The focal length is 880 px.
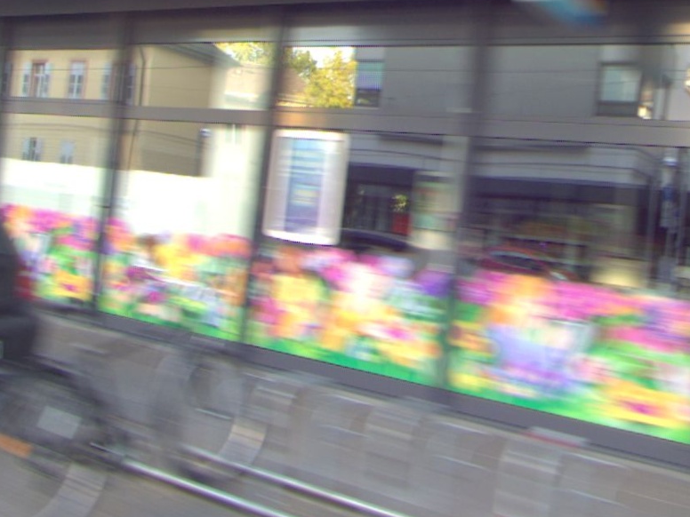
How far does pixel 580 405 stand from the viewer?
6198 millimetres

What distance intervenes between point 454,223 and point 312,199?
1568mm

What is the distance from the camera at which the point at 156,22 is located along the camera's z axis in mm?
9108

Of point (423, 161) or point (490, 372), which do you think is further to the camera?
point (423, 161)

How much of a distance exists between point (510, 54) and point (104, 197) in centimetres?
458

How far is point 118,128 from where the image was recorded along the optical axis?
9.32 meters

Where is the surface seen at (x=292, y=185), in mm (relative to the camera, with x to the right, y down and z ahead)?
(-455, -632, 7994)

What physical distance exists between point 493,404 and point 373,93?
5.02 m

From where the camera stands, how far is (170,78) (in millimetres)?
11751

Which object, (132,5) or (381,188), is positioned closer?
(132,5)

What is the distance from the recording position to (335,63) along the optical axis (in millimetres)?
9110

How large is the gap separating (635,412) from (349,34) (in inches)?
152

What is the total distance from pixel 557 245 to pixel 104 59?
20.3 ft

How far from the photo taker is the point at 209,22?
8.61 m

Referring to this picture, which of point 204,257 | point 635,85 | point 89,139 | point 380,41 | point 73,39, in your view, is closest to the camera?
point 380,41

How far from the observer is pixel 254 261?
8085 mm

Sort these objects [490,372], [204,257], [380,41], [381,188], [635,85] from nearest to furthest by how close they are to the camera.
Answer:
[490,372], [380,41], [635,85], [204,257], [381,188]

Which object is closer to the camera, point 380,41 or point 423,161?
point 380,41

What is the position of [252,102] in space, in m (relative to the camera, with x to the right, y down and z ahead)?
(-0.85, -1.41, 8.38)

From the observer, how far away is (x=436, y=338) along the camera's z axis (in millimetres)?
6970

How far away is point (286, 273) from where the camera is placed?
792cm

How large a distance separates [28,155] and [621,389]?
29.0 ft

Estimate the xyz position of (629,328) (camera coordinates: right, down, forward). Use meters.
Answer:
(2.00, 0.47, 5.99)
